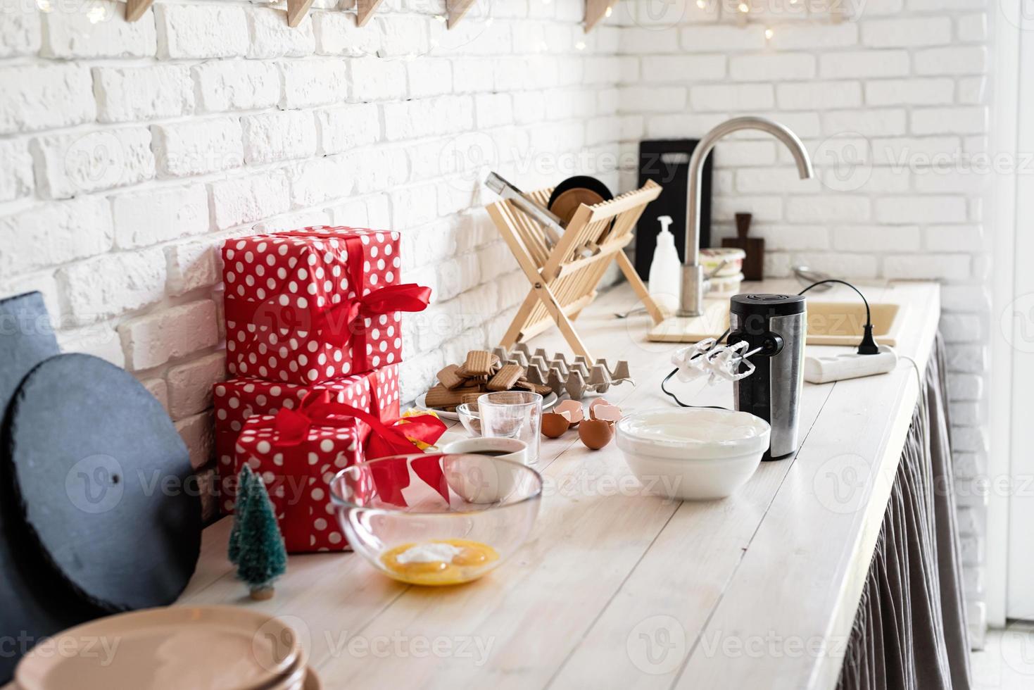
the black canister at pixel (771, 363) real-world length = 0.21 m
the black canister at pixel (771, 363) depth value = 2.08 m
greater longest dimension the small glass bowl at pixel (436, 510) vs the white ceramic bowl at pixel (692, 450) = The small glass bowl
